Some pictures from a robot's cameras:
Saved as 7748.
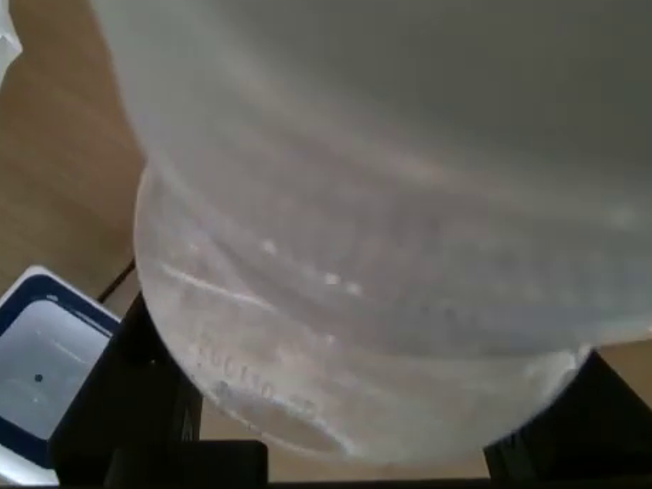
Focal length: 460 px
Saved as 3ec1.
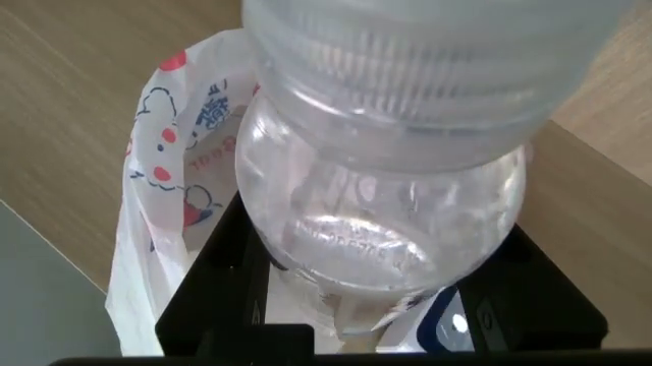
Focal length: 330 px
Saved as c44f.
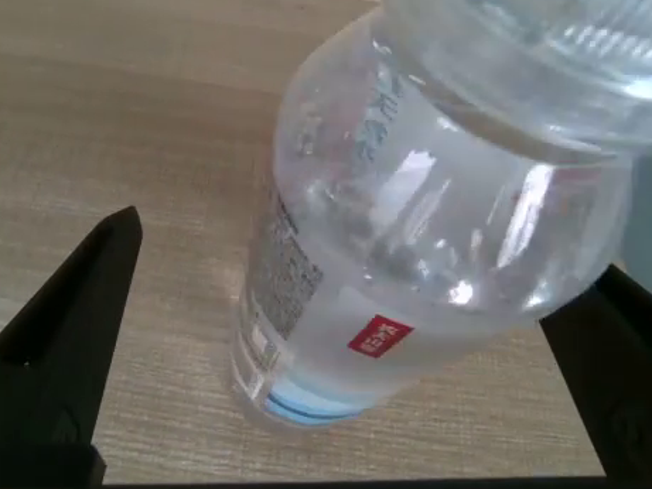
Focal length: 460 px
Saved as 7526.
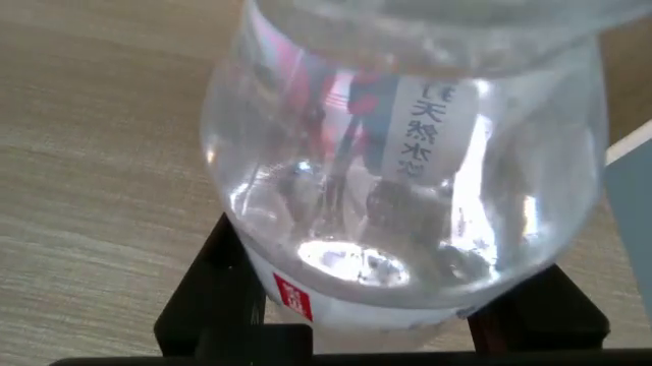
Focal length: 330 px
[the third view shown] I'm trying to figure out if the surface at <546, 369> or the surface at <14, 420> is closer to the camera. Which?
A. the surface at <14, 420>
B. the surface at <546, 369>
A
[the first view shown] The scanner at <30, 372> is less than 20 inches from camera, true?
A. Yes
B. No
A
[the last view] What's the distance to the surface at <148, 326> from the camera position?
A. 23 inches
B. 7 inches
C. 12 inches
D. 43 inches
B
